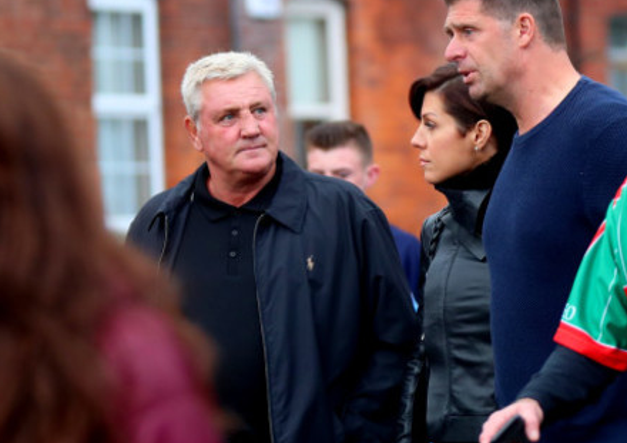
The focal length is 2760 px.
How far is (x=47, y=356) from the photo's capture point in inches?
155

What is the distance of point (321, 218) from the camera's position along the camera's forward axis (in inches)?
352

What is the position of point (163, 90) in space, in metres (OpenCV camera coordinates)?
(-1.60, -1.39, 29.37)

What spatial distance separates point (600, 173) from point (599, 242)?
63 centimetres

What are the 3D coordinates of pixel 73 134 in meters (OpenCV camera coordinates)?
(-0.37, -0.13, 4.25)

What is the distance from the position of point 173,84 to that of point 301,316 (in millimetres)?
20847

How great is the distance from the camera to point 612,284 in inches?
282

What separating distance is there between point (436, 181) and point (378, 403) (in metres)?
1.14

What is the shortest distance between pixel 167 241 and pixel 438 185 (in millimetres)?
1148

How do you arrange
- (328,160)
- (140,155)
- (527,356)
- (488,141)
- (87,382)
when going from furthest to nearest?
(140,155)
(328,160)
(488,141)
(527,356)
(87,382)

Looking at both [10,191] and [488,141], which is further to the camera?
[488,141]

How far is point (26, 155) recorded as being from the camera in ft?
13.4

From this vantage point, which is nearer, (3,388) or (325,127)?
(3,388)

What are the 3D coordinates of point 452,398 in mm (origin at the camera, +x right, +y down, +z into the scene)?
(461, 586, 9147)

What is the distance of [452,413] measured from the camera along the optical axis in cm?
912

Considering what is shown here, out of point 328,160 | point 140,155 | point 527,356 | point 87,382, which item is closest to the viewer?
point 87,382

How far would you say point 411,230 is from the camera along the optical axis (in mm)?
31557

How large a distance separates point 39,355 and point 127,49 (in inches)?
998

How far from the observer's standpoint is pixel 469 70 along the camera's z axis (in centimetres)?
873

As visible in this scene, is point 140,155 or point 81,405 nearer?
point 81,405

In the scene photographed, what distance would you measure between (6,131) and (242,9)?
25.7 metres

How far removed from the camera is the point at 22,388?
3.92 m

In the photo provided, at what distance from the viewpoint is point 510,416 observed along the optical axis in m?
6.85
